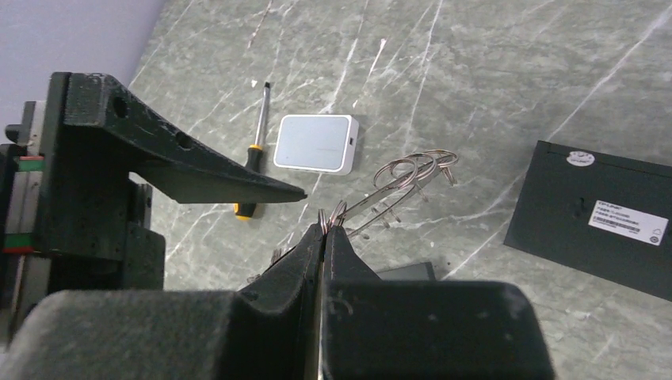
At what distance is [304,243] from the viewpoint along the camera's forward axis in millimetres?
117

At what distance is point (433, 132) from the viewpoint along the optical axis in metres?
0.38

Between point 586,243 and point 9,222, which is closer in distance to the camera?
point 9,222

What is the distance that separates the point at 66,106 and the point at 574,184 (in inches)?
13.35

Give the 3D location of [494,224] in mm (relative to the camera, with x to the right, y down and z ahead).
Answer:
(149, 35, 335)

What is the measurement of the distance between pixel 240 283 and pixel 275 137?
0.677ft

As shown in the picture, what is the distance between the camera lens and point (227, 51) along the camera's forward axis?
22.00 inches

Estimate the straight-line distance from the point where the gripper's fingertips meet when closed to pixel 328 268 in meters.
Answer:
0.06

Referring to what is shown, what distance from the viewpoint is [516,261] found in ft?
1.05

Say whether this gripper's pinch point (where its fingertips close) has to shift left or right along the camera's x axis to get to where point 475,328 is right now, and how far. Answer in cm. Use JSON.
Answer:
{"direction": "right", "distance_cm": 1.8}

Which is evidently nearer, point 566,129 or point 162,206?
point 566,129

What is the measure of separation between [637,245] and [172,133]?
0.33 m

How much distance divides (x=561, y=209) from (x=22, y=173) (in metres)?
0.34

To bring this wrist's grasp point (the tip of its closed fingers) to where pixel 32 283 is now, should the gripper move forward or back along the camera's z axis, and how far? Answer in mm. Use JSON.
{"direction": "back", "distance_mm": 44}

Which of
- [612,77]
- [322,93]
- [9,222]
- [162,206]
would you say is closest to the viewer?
[9,222]

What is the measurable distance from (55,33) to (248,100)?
14.78 inches

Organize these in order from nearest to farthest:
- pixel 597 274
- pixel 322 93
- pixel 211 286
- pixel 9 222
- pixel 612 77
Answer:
1. pixel 9 222
2. pixel 597 274
3. pixel 612 77
4. pixel 322 93
5. pixel 211 286

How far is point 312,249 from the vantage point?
11.0 centimetres

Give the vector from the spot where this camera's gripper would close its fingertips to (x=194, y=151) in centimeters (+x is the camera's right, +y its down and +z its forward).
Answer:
(-6.1, -3.5, 0.6)

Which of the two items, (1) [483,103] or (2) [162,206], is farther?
(2) [162,206]

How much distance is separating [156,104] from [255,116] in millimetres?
248

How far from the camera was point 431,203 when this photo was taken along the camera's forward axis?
0.37 meters

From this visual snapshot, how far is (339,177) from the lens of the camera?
0.42 meters

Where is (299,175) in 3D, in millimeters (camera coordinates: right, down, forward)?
(-55, -17, 452)

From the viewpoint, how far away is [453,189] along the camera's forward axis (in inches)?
14.12

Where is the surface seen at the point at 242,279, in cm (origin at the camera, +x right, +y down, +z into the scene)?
(-13.5, 12.3, 46.7)

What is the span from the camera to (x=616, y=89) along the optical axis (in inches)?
12.09
